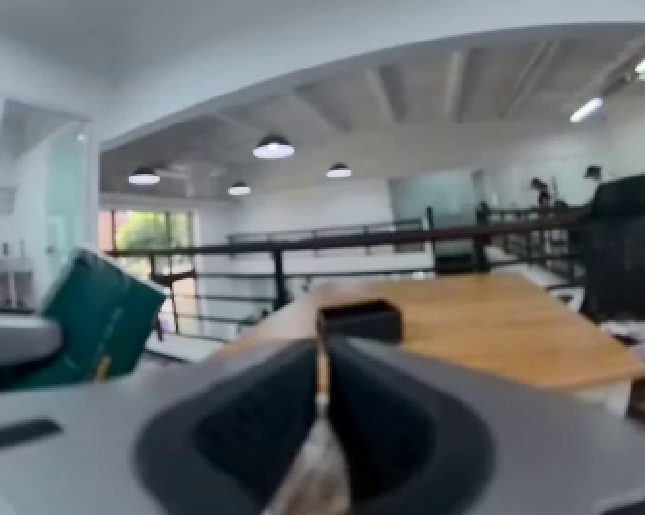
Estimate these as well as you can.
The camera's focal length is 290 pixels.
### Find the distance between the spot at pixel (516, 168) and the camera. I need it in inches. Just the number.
225.9

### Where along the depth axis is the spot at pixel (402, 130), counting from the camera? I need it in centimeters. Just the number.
652.6

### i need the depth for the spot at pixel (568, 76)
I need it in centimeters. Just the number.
365.1

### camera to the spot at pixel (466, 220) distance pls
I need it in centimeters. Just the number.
657.6

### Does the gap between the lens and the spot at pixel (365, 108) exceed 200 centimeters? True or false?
true

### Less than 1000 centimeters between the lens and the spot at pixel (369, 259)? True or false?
true

